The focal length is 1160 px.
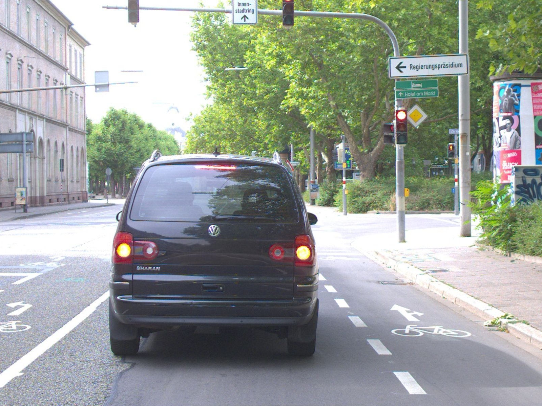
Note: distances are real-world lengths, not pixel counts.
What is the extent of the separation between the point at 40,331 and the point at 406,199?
131ft

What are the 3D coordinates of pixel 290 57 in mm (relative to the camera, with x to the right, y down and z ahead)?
(966, -7091, 56923)

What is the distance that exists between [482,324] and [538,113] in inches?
664

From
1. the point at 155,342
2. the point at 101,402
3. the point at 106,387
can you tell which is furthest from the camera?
the point at 155,342

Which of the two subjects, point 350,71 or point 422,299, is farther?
point 350,71

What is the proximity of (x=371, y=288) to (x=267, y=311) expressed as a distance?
8187 mm

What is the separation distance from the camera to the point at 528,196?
23.7 meters

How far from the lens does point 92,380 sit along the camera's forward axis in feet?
28.7

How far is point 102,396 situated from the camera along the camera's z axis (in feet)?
26.9

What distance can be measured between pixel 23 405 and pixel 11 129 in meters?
56.9

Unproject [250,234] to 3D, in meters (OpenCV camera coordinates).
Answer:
(-0.16, 0.24, 9.07)

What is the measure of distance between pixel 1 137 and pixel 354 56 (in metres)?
20.1

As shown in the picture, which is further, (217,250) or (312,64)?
(312,64)

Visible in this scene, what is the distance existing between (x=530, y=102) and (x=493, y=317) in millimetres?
16446

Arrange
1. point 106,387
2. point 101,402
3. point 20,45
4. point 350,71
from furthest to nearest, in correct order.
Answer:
point 20,45 → point 350,71 → point 106,387 → point 101,402

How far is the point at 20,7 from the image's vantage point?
6616cm

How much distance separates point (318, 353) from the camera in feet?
31.4

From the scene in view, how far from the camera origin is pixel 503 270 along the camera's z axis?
58.9 feet

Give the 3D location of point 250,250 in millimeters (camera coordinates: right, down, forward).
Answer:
(-161, 369, 9056)

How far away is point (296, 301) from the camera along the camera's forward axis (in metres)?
9.05

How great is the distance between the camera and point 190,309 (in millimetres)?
8993

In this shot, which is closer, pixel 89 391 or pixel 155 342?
pixel 89 391

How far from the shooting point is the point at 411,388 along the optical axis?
8588 mm
